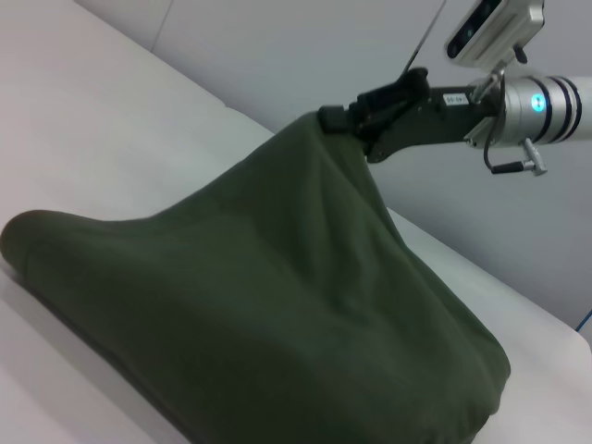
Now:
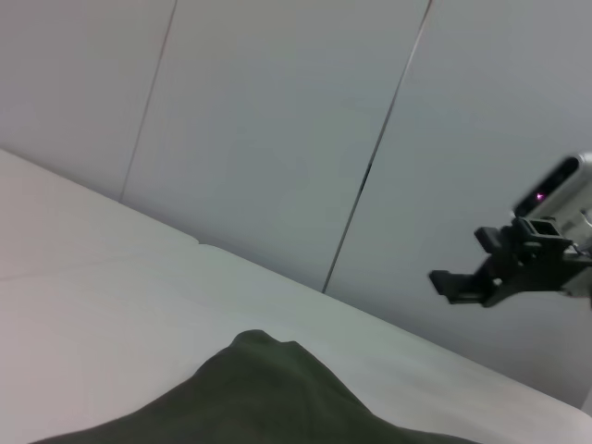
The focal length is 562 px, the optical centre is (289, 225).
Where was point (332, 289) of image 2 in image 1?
hidden
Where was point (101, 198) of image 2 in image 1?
[132, 43]
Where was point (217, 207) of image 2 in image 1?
[249, 74]
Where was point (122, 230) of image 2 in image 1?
[150, 76]
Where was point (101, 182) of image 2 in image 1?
[134, 28]
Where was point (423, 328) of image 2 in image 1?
[434, 229]
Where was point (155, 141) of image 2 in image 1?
out of view
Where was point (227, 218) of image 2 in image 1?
[257, 87]
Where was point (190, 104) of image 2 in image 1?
out of view
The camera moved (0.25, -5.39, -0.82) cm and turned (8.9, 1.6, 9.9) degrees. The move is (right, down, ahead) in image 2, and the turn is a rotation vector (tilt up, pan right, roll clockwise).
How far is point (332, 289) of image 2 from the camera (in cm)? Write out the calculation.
Same point in image 1: hidden, so can't triangulate
Estimated depth ≈ 88.8 cm
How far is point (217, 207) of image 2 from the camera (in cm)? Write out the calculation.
Same point in image 1: (249, 74)
Lens distortion: small
Corrected for the turn = (249, 74) rotated by (-8.9, -1.6, -9.9) degrees = (217, 174)
Disparity in y = 174 - 207 = -33 px
Pixels from centre = 174 - 225 = -51 px
Depth = (focal length × move down - pixels from centre × move ahead) / disparity = (562 × (-5.39) - (-51) × (-0.82)) / (-33) = (-3029.18 - 41.82) / (-33) = -3071 / (-33) = 93.1 cm
